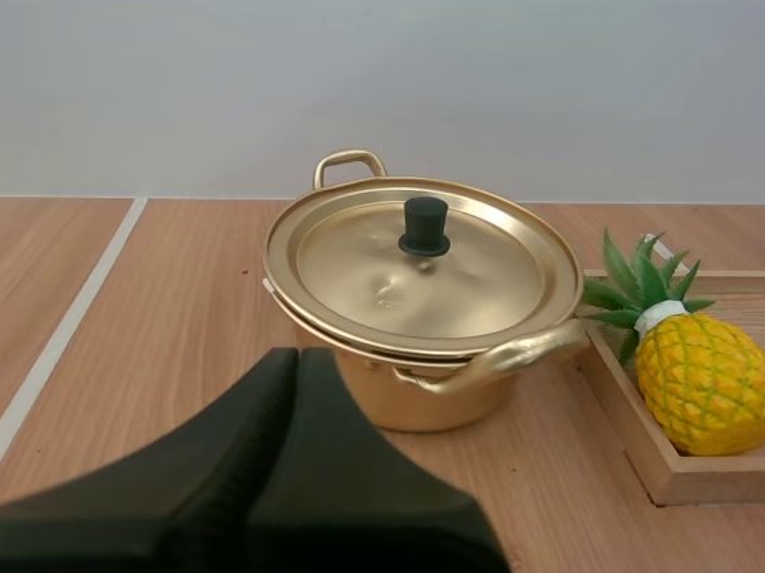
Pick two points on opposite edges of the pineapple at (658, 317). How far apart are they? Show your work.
True span ≈ 12.6 cm
Edges: (604, 248), (759, 446)
Apparent span = √((759 − 604)² + (446 − 248)²) = 251 px
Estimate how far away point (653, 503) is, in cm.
24.9
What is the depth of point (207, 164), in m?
0.47
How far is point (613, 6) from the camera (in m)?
0.42
